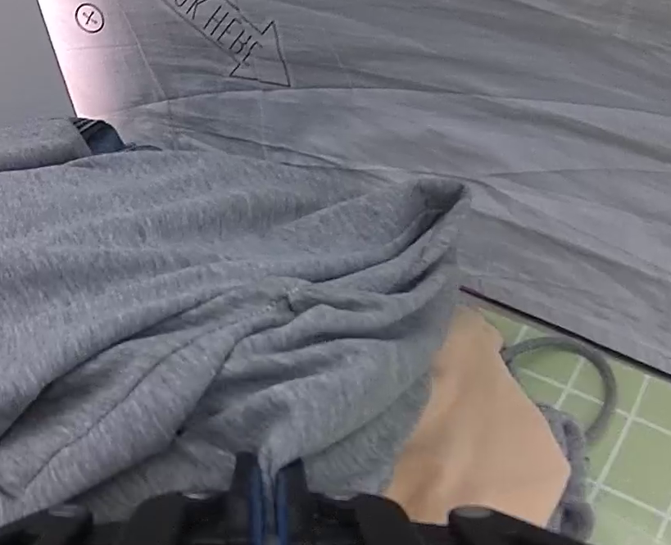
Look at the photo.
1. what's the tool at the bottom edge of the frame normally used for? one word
Gripping
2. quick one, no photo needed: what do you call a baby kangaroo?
A joey
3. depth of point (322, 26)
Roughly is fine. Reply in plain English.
In camera coordinates, point (322, 26) has a depth of 0.37 meters.
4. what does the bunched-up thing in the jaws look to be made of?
Soft knit fabric
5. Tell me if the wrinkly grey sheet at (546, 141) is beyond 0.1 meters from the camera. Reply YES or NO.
YES.
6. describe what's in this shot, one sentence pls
A gripper is pinching a bunched-up heather grey cloth, with a tan piece of material and a green gridded surface on the right and a wrinkled grey sheet behind.
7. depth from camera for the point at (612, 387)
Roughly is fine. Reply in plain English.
The depth of the point at (612, 387) is 0.29 meters.
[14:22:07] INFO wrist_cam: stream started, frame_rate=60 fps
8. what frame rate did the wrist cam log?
The wrist cam logged 60 fps.
